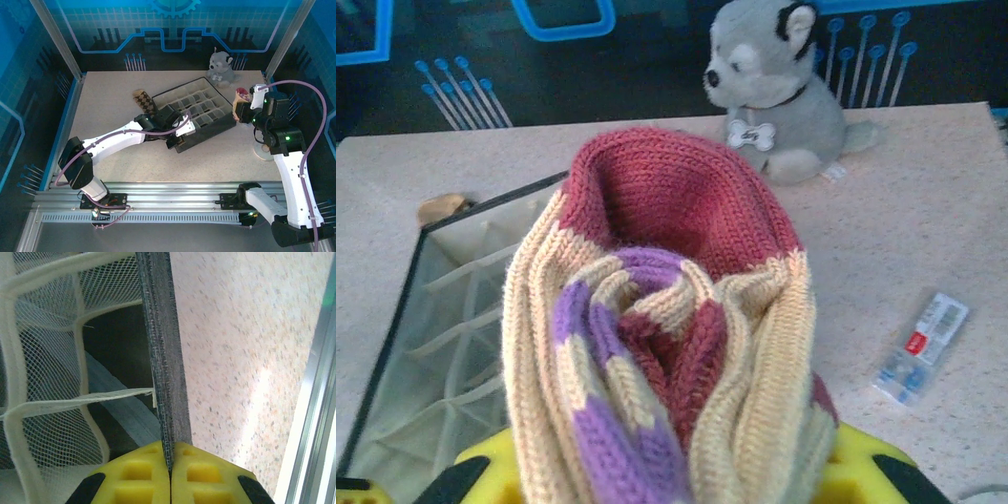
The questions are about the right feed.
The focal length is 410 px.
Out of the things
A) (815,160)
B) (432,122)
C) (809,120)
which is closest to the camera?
(809,120)

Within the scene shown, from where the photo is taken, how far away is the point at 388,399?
13.84 inches

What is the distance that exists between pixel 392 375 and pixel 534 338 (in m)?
0.387

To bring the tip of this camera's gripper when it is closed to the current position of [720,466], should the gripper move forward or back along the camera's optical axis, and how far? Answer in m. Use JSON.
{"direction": "back", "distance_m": 0.035}

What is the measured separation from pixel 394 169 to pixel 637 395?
833 millimetres

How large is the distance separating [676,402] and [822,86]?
19.19 inches

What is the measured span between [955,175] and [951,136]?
70mm

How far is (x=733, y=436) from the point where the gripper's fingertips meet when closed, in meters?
0.033

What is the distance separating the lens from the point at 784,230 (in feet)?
0.264

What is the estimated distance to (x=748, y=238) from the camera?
8.0cm

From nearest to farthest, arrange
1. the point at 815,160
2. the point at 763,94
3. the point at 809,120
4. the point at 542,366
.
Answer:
the point at 542,366
the point at 763,94
the point at 809,120
the point at 815,160

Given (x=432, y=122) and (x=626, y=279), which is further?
(x=432, y=122)

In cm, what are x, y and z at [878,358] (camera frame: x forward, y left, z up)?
(40.3, -20.2, -10.1)

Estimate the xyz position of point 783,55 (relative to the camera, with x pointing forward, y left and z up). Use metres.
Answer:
(0.395, -0.107, 0.195)

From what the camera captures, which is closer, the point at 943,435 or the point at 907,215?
the point at 943,435

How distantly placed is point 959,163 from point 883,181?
96mm

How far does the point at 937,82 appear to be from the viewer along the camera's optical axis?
546mm

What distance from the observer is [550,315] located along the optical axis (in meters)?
0.068

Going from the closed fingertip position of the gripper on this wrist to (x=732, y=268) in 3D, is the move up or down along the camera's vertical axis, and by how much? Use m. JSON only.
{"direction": "up", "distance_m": 0.032}

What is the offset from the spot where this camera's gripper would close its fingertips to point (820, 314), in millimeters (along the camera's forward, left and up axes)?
(345, -156, -28)

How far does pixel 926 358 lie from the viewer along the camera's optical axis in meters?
0.385

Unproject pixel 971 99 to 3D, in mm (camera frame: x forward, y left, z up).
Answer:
(557, -408, 215)

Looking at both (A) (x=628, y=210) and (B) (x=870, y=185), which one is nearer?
(A) (x=628, y=210)

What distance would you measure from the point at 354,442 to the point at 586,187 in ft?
1.218

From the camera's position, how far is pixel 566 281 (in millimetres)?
73

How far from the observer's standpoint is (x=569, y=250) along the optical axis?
73 mm

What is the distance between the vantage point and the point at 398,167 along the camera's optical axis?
716mm
